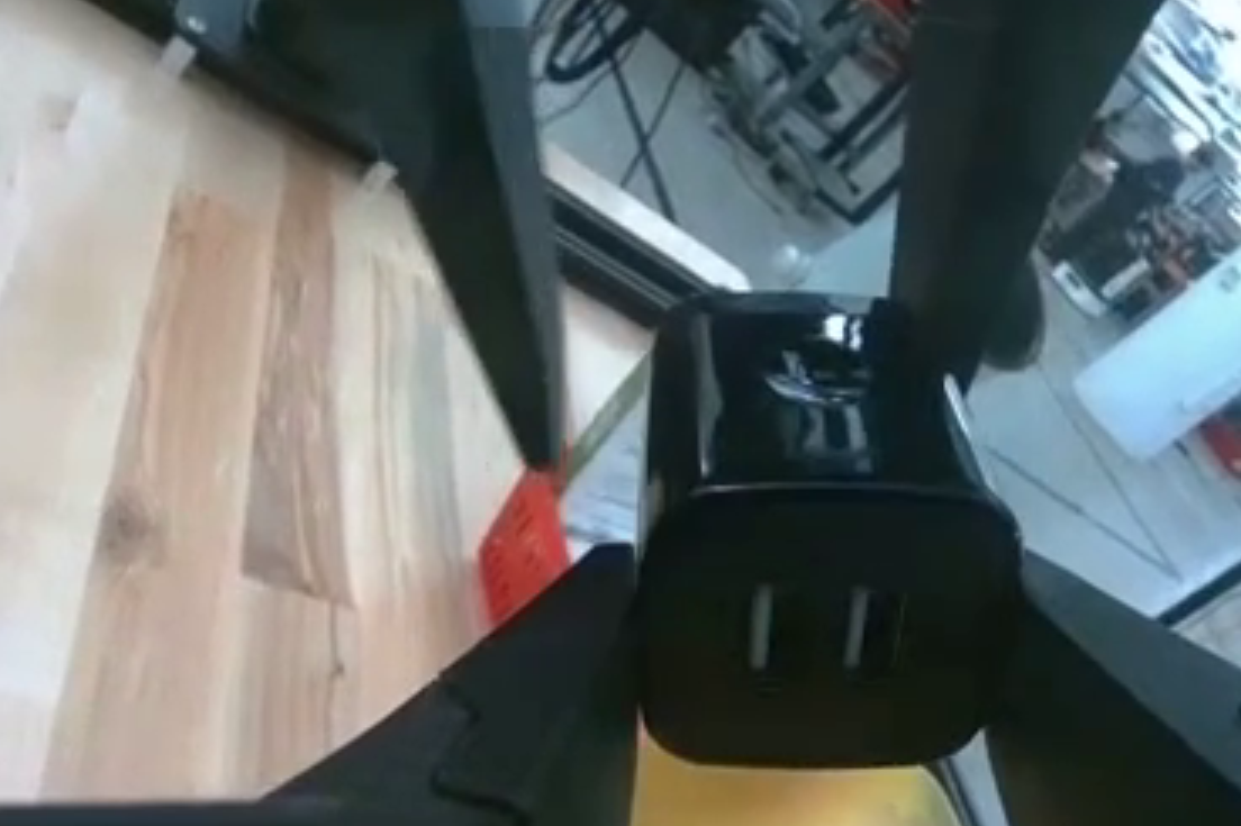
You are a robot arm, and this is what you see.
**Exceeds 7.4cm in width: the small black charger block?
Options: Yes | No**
No

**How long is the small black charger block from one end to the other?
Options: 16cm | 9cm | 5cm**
5cm

